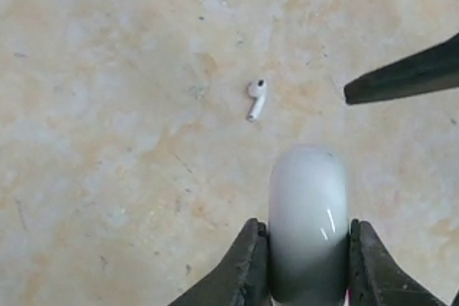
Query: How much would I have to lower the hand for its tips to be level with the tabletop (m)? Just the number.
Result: 0.239
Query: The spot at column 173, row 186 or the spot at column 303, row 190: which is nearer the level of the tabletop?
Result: spot at column 173, row 186
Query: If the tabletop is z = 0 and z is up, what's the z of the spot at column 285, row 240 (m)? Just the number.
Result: 0.250
